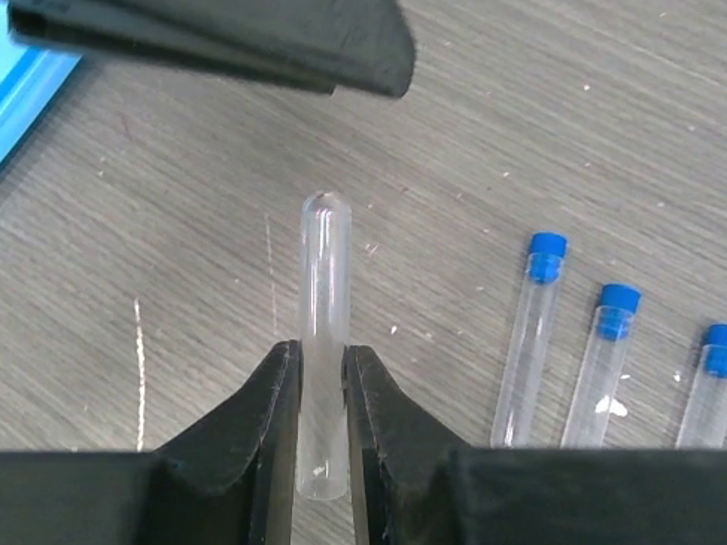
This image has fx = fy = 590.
Q: Of the spot at pixel <206, 454> and the spot at pixel <681, 416>, which lies nearer to the camera?
A: The spot at pixel <206, 454>.
Q: Tell me how far into the scene the spot at pixel <139, 271> sits, measured from the camera. Use cm.
A: 23.0 cm.
Q: What is the Euclidean distance between the spot at pixel <139, 271> and the spot at pixel <206, 454> in cm?
A: 16.9 cm.
Q: How much farther off is the spot at pixel <5, 228> than the spot at pixel <42, 6> in cm?
A: 14.7 cm.
Q: What's the distance from my viewpoint to the spot at pixel <620, 93> in cm?
A: 24.9 cm.
Q: How much distance separates the camera from the spot at pixel <33, 343> in cm?
A: 22.2 cm.
Q: The spot at pixel <42, 6> to the spot at pixel <5, 228>, how far in cm?
A: 17.9 cm.
